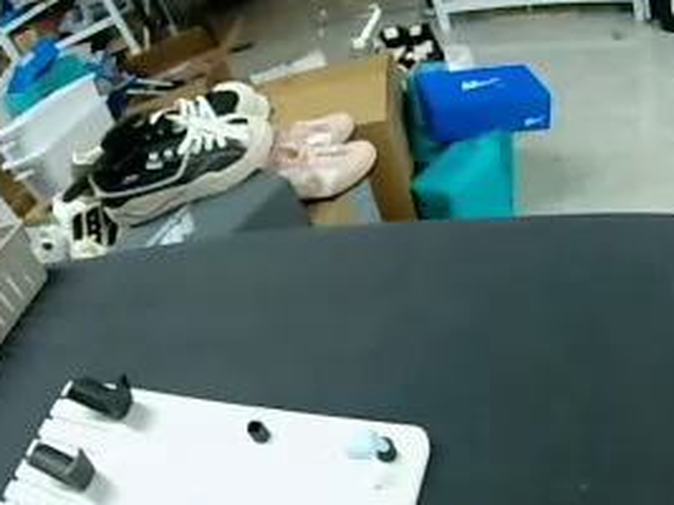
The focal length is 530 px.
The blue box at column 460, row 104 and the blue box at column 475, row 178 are 18.7 cm apart.
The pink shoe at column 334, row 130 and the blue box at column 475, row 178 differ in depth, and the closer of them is the pink shoe.
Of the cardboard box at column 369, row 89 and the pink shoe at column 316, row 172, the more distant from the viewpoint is the cardboard box.
